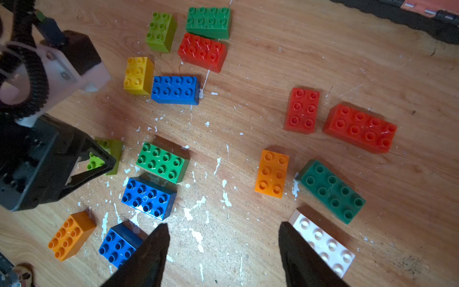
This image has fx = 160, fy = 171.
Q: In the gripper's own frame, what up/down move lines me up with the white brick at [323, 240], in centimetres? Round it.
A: Move 8 centimetres down.
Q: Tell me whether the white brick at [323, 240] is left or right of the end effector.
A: Right, no doubt.
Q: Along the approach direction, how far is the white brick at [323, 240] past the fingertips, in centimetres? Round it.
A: 5 centimetres in the pointing direction.
